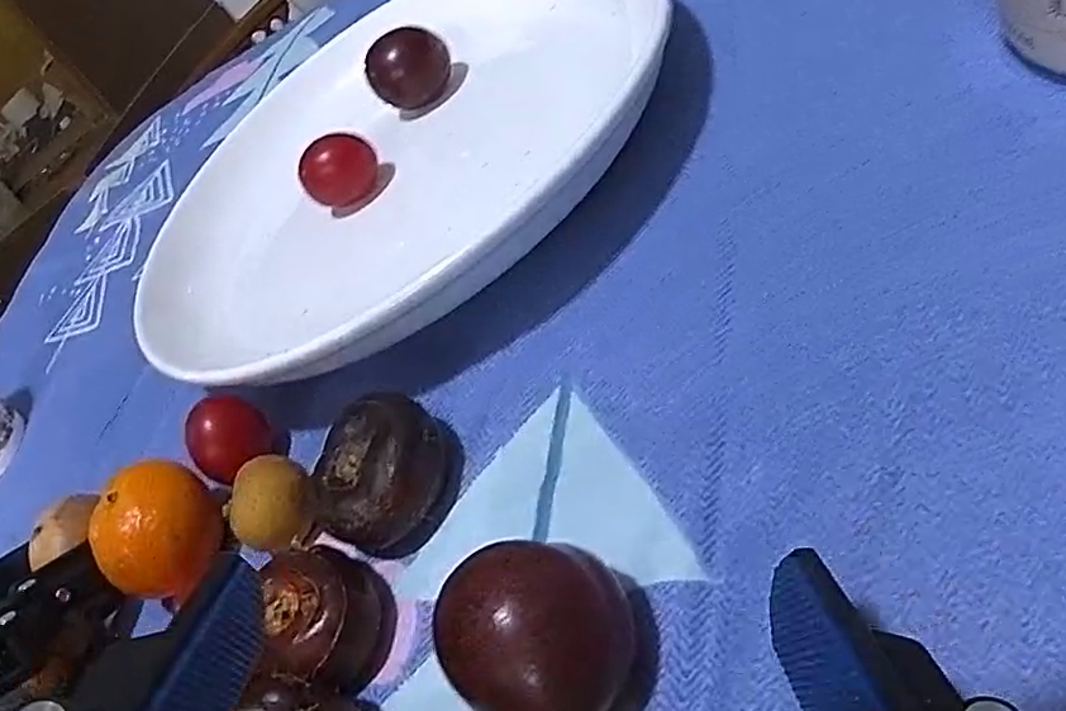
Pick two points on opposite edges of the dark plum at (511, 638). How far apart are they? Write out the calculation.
Actual size ≈ 3.9 cm
Edge pixels: (433, 638), (639, 638)
Size in pixels = 639 − 433 = 206 px
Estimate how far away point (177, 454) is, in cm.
29.3
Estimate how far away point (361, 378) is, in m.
0.258
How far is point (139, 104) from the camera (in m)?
1.151
